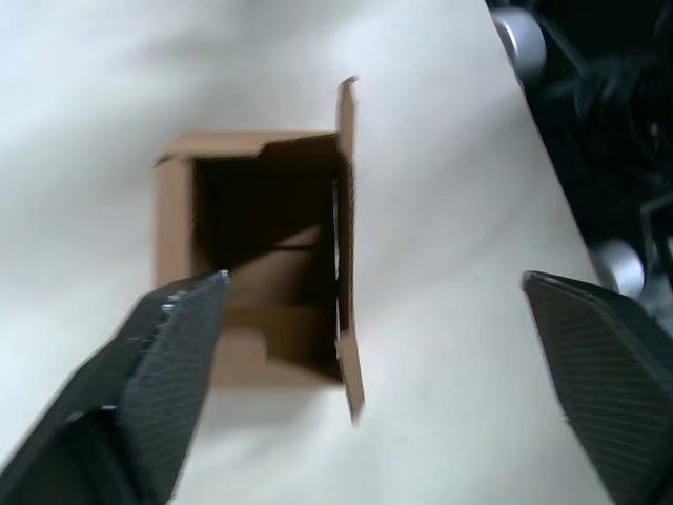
nearer item, pixel (655, 490) vs the box located at (264, 254) ... Pixel (655, 490)
direct distance pixel (655, 490)–pixel (310, 66) ... 23.4 centimeters
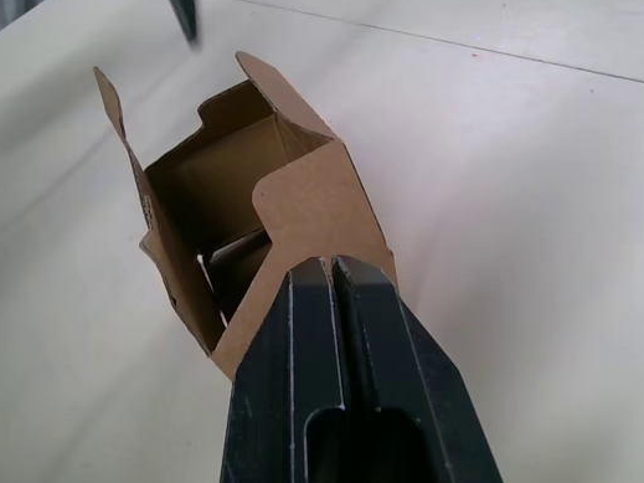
nearer item, the box wall located at (314, 210) vs pixel (139, 83) ... The box wall located at (314, 210)
direct distance the box wall located at (314, 210)–pixel (88, 153) ... 29.9 centimeters
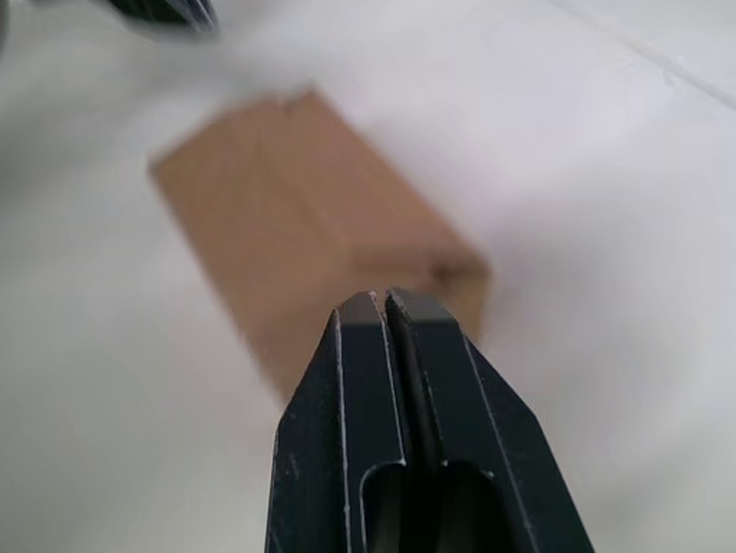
nearer item, pixel (369, 415) vs pixel (685, 81) ... Pixel (369, 415)
direct distance pixel (421, 282)–pixel (353, 168) ... 5.0 centimeters
